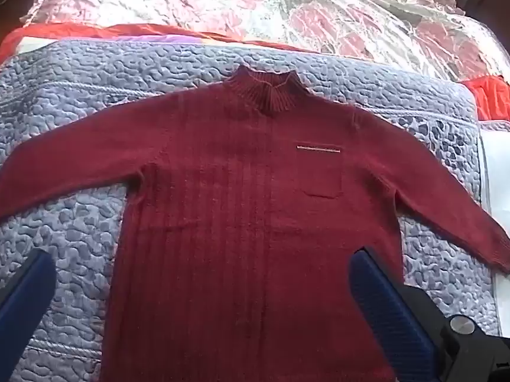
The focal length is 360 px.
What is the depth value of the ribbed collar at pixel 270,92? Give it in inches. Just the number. 27.0
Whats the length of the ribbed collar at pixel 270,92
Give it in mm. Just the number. 153
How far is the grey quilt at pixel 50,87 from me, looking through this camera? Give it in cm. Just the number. 68.0
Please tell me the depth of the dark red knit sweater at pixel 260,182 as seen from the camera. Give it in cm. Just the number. 60.8
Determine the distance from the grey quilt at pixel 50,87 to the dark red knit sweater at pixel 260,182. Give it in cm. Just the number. 45.0
